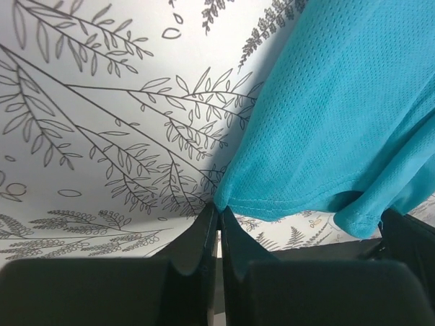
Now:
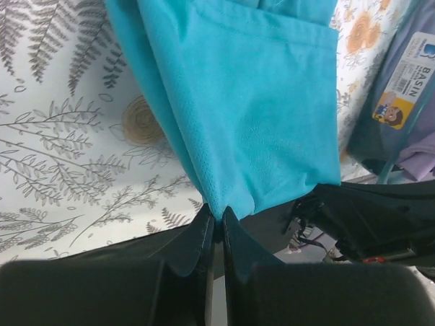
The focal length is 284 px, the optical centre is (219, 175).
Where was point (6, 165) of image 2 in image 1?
[104, 152]
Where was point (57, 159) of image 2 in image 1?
[174, 155]
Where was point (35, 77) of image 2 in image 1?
[203, 19]
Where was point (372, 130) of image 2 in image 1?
out of view
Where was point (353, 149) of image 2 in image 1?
out of view
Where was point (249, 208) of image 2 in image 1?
hidden
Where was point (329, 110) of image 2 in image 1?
out of view
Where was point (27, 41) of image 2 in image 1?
out of view
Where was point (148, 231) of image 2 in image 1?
hidden
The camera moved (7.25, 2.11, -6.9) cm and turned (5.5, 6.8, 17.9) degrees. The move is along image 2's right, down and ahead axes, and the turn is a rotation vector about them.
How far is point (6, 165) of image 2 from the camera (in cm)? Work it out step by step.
In image 1: (104, 152)
Lens distortion: small
Without the rotation = (104, 152) rotated by (-5.5, -6.8, -17.9) degrees = (65, 222)
Parallax in x = 65 - 6 = 59 px
Pixels from centre = 65 - 219 = -154 px
Depth = (focal length * move right - pixels from centre * move ahead) / parallax = (284 * 7.25 - (-154) * (-6.9)) / 59 = (2059 - 1062.6) / 59 = 996.4 / 59 = 16.9 cm
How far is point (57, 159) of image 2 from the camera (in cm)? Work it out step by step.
In image 1: (174, 155)
Lens distortion: small
Without the rotation = (174, 155) rotated by (-5.5, -6.8, -17.9) degrees = (139, 202)
Parallax in x = 139 - 57 = 82 px
Pixels from centre = 139 - 219 = -80 px
Depth = (focal length * move right - pixels from centre * move ahead) / parallax = (284 * 7.25 - (-80) * (-6.9)) / 82 = (2059 - 552) / 82 = 1507 / 82 = 18.4 cm
